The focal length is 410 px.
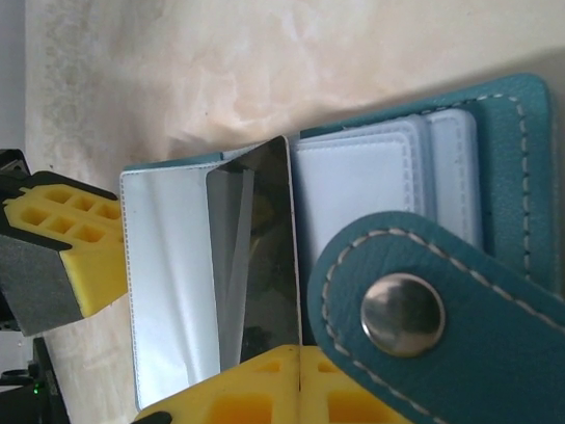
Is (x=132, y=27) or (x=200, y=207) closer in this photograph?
(x=200, y=207)

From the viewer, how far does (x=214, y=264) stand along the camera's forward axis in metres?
0.127

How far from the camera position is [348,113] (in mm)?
98

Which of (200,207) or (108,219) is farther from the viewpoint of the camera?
(108,219)

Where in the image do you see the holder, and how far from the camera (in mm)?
[514,188], 60 mm

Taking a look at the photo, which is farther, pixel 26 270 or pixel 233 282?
pixel 26 270

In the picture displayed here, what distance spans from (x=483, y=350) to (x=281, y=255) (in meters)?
0.056

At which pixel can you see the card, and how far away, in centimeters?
(263, 240), 10.3 centimeters

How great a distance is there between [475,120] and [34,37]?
22.45 inches

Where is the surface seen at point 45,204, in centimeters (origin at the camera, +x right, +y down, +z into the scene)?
(-10.4, -0.3, 18.2)

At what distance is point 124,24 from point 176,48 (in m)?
0.077

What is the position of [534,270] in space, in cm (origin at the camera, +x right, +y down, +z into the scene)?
(3.7, 0.9, 5.9)

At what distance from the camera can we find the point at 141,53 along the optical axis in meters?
0.209

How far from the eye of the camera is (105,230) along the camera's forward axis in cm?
18.1

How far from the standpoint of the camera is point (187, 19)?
0.543 feet

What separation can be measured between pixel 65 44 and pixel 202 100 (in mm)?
268

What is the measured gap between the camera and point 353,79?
0.315 feet

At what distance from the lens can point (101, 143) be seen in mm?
275

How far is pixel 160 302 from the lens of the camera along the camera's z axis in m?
0.151
